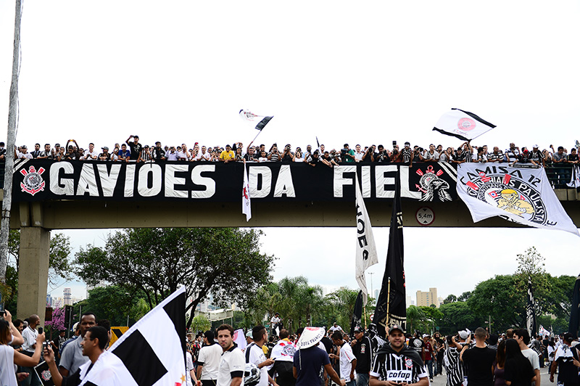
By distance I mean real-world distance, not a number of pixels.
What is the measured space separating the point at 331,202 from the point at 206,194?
484 centimetres

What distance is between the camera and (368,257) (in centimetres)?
958

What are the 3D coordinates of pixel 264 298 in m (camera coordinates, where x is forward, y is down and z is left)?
(48.81, 8.84, 2.16)

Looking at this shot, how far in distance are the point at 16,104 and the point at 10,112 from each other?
339mm

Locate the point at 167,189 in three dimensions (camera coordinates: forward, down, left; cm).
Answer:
(2108, -14, 442)

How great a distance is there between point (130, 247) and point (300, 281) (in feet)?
83.0

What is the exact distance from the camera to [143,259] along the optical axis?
115 ft

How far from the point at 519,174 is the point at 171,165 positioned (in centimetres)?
1265

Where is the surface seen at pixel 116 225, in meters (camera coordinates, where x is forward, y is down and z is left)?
(22.36, 1.24, 6.67)

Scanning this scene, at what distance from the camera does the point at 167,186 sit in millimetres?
21078

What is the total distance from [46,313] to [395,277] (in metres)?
17.6

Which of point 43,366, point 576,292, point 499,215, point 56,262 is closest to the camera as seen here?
point 43,366

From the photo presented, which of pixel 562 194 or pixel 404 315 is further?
pixel 562 194

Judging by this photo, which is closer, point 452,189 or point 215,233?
point 452,189

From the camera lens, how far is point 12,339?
21.9ft

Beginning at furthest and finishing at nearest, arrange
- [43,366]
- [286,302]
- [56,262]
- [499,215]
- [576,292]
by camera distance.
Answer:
[286,302]
[56,262]
[499,215]
[576,292]
[43,366]

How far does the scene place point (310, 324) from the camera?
56.6 m

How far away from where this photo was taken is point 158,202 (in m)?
22.2

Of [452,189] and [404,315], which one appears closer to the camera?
[404,315]

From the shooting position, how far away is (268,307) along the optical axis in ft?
177

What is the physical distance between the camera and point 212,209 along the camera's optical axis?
22469 millimetres

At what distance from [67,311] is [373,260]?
15.1 meters

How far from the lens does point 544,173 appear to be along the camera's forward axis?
69.2ft
